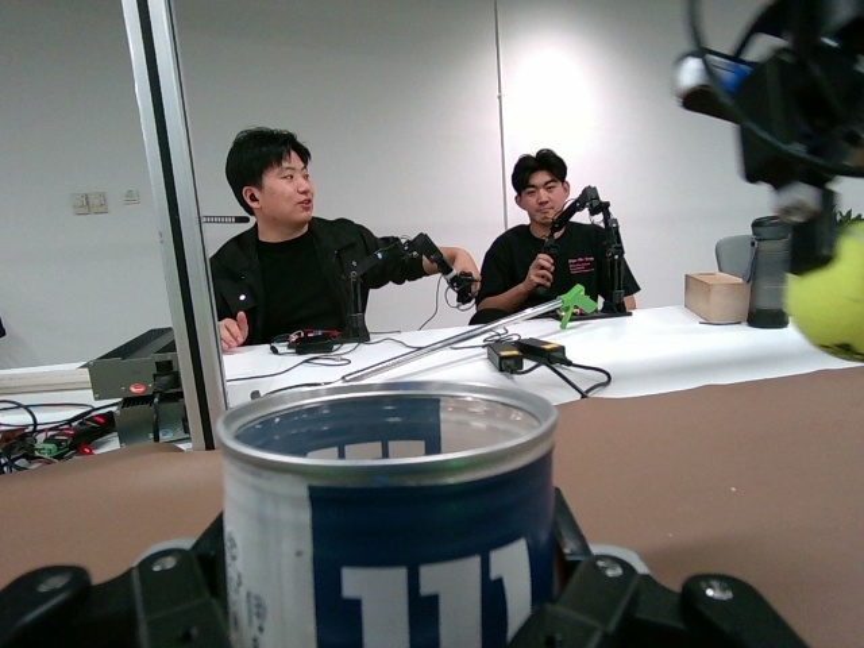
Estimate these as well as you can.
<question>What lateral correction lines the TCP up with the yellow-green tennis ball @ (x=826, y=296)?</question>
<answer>25.2 cm to the right</answer>
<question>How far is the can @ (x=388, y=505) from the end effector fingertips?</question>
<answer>7.7 cm</answer>
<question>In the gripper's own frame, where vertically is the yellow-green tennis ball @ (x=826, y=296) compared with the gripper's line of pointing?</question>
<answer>6.9 cm up</answer>
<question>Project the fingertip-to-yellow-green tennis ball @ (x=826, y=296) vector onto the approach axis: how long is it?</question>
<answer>16.3 cm</answer>
